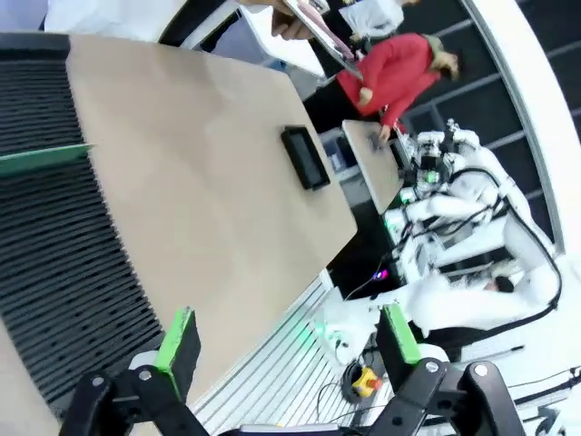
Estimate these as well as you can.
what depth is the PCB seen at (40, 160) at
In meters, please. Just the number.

0.265

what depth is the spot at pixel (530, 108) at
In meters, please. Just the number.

3.229

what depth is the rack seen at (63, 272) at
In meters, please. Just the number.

0.289

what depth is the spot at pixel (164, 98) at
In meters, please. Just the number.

0.536

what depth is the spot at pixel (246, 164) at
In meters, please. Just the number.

0.688

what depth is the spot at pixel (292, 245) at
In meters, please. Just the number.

0.737

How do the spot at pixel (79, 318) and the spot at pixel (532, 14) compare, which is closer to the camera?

spot at pixel (79, 318)

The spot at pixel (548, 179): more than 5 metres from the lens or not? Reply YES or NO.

NO

